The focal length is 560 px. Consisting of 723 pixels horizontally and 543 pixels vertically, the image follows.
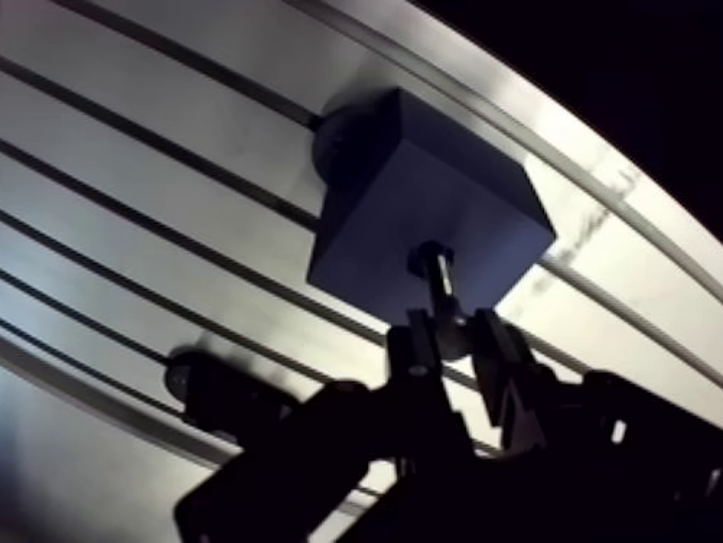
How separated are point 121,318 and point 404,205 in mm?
227

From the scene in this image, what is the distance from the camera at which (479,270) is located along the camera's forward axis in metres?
0.216

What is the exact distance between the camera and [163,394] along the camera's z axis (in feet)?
1.250

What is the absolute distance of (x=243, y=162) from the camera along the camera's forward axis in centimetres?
27.6

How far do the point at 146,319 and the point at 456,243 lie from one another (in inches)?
8.77

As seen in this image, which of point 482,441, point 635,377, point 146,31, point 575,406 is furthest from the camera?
point 482,441

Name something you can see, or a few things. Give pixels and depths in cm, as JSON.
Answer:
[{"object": "block", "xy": [430, 202], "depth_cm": 20.5}]

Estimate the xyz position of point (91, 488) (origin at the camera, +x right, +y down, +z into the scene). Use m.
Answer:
(-0.258, 0.208, 0.455)

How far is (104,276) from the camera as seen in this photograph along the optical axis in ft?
1.060

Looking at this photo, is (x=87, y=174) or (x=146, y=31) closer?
(x=146, y=31)

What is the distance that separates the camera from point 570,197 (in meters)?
0.275

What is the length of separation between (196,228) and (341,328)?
105 millimetres

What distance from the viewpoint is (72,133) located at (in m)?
0.268

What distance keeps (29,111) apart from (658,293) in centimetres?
38.5

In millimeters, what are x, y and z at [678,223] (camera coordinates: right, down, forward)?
(181, -28, 279)

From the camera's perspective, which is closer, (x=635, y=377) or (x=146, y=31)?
(x=146, y=31)

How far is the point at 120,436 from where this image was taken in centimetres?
39.9

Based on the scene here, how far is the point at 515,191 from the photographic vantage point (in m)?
0.219
